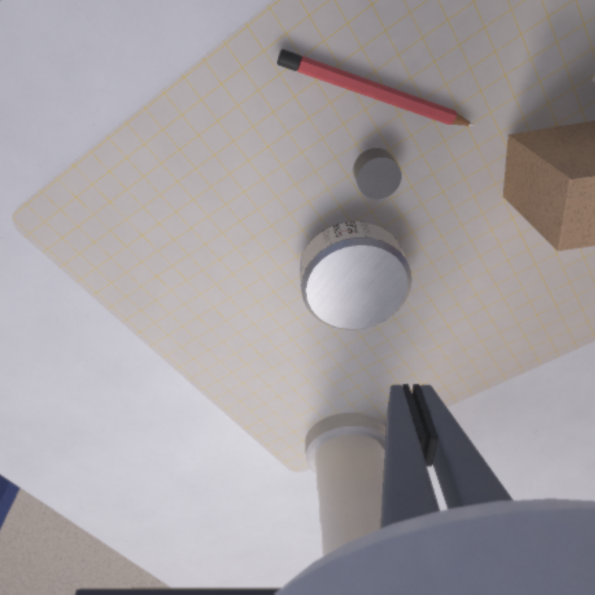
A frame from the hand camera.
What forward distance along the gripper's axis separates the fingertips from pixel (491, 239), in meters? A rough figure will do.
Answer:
About 0.26 m along the axis.
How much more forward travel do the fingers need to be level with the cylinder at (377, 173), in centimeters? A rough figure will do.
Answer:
The cylinder at (377, 173): 23 cm.
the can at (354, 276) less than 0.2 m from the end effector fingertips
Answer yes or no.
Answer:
No.
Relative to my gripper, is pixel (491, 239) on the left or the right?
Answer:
Should be right.
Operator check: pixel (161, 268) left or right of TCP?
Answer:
Pixel (161, 268)? left.
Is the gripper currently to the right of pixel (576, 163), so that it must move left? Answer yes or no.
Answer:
No.
